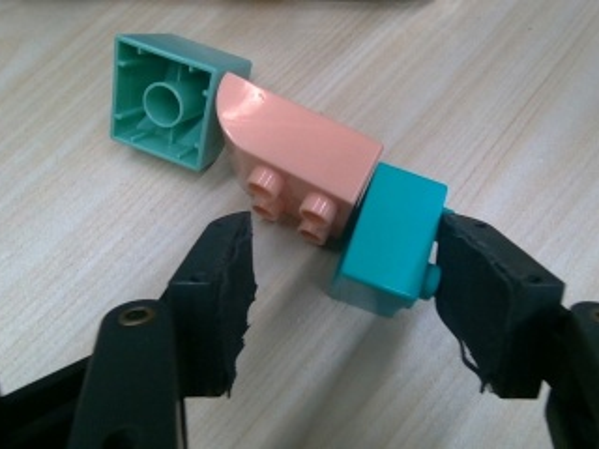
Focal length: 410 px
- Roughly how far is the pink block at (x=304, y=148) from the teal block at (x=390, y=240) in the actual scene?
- roughly 3.4 centimetres
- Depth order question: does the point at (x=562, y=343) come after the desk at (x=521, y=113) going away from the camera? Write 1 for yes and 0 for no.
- 0
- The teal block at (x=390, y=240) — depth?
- It's 8.9 centimetres away.
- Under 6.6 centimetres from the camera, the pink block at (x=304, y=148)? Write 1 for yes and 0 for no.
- 0
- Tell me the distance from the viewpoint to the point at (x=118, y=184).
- The depth is 13.5 centimetres.
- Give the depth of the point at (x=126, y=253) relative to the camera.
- 12.8 centimetres, roughly.
